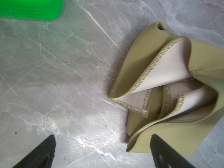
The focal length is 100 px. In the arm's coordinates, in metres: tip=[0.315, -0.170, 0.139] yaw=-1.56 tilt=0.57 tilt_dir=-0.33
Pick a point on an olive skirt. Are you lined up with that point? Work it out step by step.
Olive skirt: at (209, 74)
Spot straight below the gripper: (90, 113)
Gap right in the image ~ 0.178 m
Gap up in the image ~ 0.068 m
Image right, in the arm's axes = (cos(yaw), sin(yaw)) = (cos(-1.56), sin(-1.56)) = (0.011, -1.000)
Image up, in the arm's axes = (-sin(yaw), cos(yaw)) = (1.000, 0.011)
Move = gap right * image right + gap up * image up = 0.178 * (0.011, -1.000) + 0.068 * (1.000, 0.011) = (0.070, -0.177) m
Target = tip + move = (0.315, -0.170) + (0.070, -0.177) = (0.385, -0.347) m
Length of the move = sqrt(0.070**2 + (-0.177)**2) = 0.190 m
Lined up (within 0.02 m)? 0.190 >= 0.02, so no
